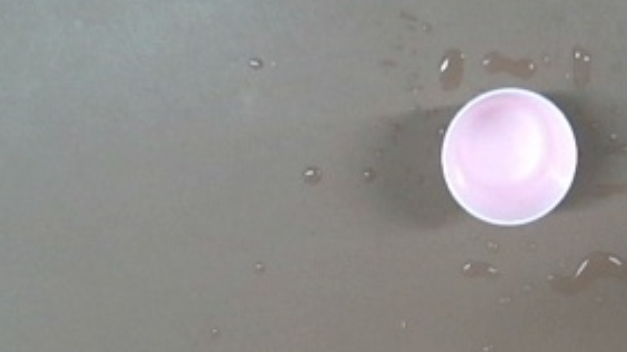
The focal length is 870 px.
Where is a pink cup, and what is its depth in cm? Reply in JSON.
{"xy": [507, 151], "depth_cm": 54.5}
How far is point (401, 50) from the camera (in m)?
0.56
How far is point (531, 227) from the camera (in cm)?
58.7
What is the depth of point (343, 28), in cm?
55.2
